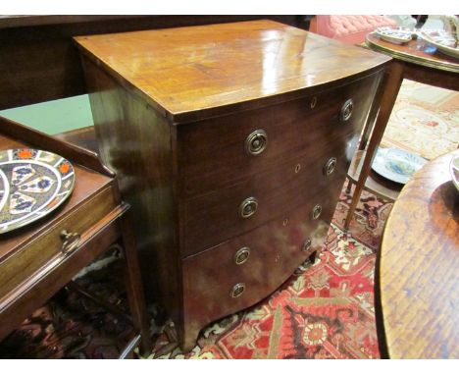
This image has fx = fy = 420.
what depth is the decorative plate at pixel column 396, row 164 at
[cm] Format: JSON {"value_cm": 201.2}
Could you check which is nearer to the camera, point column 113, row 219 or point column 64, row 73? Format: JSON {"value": "point column 113, row 219"}
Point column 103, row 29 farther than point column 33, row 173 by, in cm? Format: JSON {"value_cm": 30.6}
